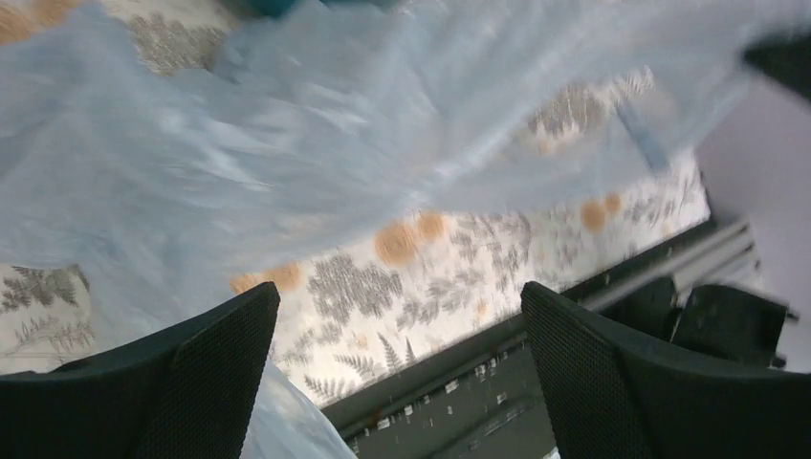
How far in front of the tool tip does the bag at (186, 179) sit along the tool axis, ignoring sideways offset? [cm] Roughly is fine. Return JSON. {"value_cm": 14}
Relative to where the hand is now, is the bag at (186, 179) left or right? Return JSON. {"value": "left"}
